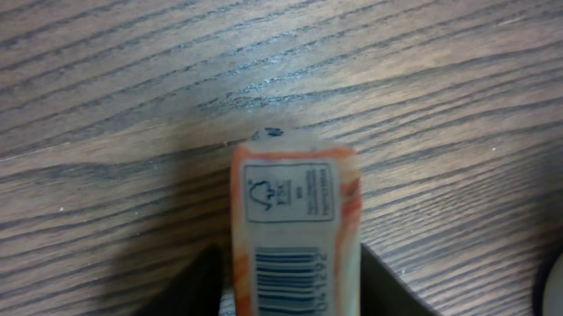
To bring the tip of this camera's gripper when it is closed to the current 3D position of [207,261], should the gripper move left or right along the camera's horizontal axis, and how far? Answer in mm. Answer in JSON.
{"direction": "left", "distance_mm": 20}

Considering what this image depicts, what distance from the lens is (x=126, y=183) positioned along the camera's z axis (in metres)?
0.097

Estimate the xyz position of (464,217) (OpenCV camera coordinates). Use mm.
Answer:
(74, 24, 116)

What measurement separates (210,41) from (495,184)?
126 mm

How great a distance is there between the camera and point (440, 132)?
0.369ft

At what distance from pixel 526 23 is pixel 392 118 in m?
0.070

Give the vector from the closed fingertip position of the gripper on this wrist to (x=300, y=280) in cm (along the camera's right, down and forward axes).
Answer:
(0.4, -1.0, -4.0)

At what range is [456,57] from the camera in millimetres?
112

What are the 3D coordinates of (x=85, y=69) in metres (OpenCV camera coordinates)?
(-0.065, -0.029, 0.093)

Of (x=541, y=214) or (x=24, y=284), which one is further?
(x=541, y=214)

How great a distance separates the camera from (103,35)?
9.4 centimetres

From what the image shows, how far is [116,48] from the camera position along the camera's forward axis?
0.310ft

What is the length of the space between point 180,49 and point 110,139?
39 millimetres

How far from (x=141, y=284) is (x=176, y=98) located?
6.6 centimetres

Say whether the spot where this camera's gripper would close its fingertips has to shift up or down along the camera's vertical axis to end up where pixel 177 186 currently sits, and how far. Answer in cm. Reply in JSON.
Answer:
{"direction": "up", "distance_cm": 2.4}

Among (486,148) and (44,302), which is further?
(486,148)

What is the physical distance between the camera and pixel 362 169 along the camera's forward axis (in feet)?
0.356

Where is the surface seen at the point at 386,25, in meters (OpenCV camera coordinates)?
(0.039, -0.050, 0.107)

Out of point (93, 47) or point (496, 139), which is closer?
point (93, 47)

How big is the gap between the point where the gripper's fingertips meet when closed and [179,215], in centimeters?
3.8

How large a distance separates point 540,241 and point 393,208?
0.230 ft

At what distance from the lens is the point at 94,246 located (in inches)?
3.79

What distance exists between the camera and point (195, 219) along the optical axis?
0.101 metres

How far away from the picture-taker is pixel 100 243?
97 mm

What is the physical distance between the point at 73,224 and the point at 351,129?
10.2 cm
